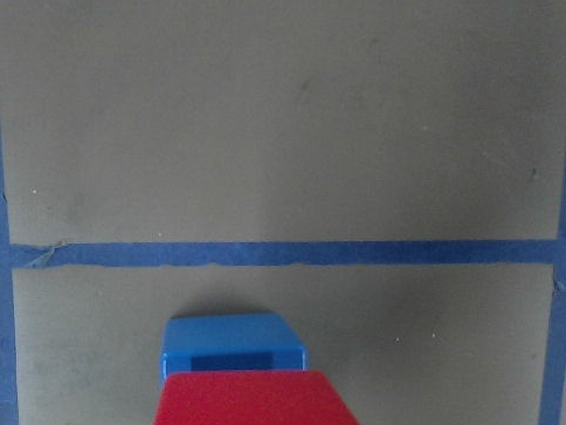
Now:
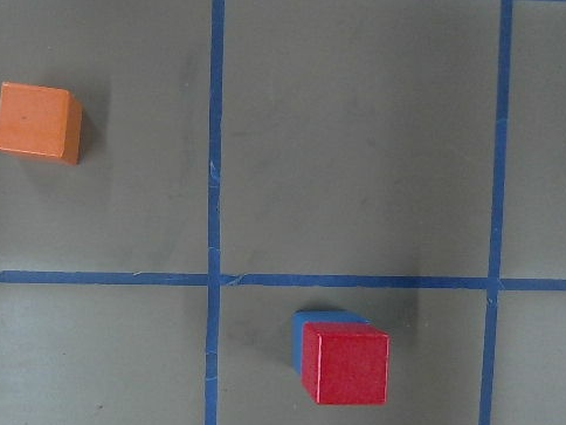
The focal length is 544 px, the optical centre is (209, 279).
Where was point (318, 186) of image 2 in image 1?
[207, 53]
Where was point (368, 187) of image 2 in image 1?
[315, 54]
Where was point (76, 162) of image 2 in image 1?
out of view
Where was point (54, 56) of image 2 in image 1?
out of view
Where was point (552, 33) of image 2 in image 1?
out of view
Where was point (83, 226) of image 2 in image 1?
out of view
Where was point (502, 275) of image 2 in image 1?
out of view
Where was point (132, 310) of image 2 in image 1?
out of view
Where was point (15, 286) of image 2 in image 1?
out of view
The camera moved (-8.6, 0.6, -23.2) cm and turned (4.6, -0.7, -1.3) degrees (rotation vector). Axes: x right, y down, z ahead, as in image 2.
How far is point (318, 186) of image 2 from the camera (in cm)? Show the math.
Same point in image 1: (207, 53)
Lens distortion: small
Without the rotation = (207, 53) rotated by (-4.6, 0.7, 1.3) degrees = (218, 103)
Parallax in x = 218 - 318 = -100 px
Pixels from centre = 218 - 209 = 9 px
Depth = (focal length · move right - pixels from centre · move ahead) / parallax = (544 · (-8.6) - 9 · (-23.2)) / (-100) = (-4678.4 - (-208.8)) / (-100) = -4469.6 / (-100) = 44.7 cm
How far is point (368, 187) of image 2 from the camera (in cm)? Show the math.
Same point in image 1: (315, 54)
Lens distortion: small
Without the rotation = (315, 54) rotated by (-4.6, 0.7, 1.3) degrees = (323, 106)
Parallax in y = 106 - 187 = -81 px
Pixels from centre = 106 - 279 = -173 px
Depth = (focal length · move down - pixels from centre · move ahead) / parallax = (544 · 0.6 - (-173) · (-23.2)) / (-81) = (326.4 - 4013.6) / (-81) = -3687.2 / (-81) = 45.5 cm
